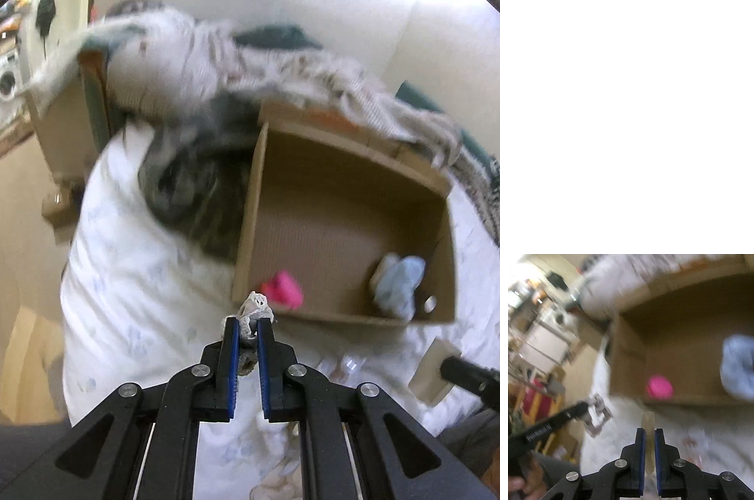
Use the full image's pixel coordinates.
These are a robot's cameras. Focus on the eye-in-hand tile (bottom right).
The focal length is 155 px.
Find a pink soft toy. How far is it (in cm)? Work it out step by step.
Location: (660, 387)
Opposite edges: (647, 385), (673, 391)
Size in pixels = √((673 - 647)² + (391 - 385)²) = 27 px
Actual size ≈ 5.2 cm
Distance from the camera = focal length × actual size / size in pixels = 155 × 5.2 / 27 = 29.9 cm
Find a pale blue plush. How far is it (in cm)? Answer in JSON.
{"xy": [741, 368], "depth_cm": 17.5}
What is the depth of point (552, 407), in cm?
142.0
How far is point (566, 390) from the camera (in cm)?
179.5
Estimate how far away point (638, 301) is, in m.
0.254
